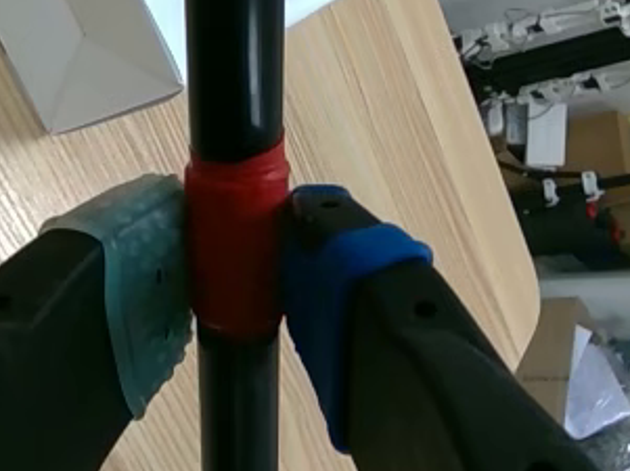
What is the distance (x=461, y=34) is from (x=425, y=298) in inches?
73.72

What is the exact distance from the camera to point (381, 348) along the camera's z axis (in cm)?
8.5

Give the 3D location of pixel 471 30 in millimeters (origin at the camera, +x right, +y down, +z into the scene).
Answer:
(359, -469, 1849)

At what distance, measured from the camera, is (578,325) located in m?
2.059

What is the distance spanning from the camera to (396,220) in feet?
1.683

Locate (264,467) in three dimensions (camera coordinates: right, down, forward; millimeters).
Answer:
(-8, 35, 127)

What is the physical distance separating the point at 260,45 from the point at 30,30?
223 millimetres

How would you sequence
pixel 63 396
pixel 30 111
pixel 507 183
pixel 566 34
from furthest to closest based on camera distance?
pixel 507 183 → pixel 566 34 → pixel 30 111 → pixel 63 396

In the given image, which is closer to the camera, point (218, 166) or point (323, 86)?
point (218, 166)

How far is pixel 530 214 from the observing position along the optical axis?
1.905 m

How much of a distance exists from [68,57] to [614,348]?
2111mm

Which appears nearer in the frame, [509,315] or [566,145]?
[509,315]

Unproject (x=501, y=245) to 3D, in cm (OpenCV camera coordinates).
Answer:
(14.2, 0.7, 62.6)

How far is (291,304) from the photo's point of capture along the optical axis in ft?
0.364

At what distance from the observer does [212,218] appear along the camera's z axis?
10.7cm

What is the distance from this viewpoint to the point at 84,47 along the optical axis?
0.282 meters

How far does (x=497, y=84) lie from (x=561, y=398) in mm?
781

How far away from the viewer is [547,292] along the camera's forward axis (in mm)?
2301

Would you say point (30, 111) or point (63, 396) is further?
point (30, 111)

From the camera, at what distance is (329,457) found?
434mm

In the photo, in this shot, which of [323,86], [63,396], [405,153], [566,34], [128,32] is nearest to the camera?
[63,396]

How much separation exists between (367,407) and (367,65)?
1.422ft

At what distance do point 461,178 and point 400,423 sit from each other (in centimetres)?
52.0
